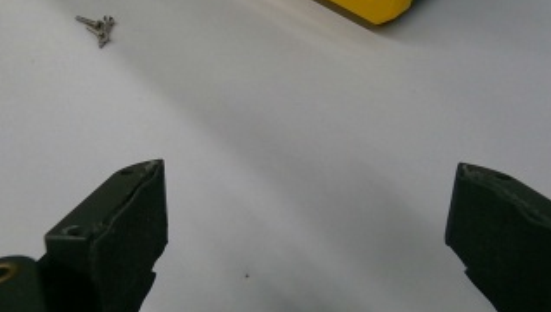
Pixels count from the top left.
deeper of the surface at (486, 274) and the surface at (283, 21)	The surface at (283, 21).
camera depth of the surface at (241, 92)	20 cm.
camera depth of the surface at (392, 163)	18 cm.
